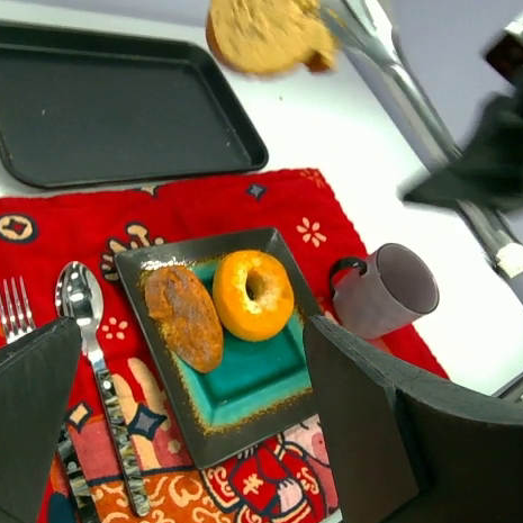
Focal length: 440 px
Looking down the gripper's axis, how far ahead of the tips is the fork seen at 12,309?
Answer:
0.123 m ahead.
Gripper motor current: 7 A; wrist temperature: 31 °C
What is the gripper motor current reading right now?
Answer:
The gripper motor current is 7 A.
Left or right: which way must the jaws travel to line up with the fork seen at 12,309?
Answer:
Confirmed: left.
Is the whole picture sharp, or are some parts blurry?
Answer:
Mostly clear, with some blur near the top and right
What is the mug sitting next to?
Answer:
The mug is next to the square plate with food on it.
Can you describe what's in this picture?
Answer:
A robot gripper hovers over a white table with a patterned red cloth, a square plate holding a bagel-like ring and a brown oblong food item, a mug, cutlery and a dark baking tray, while another gripper holds a tan food-like item at the top.
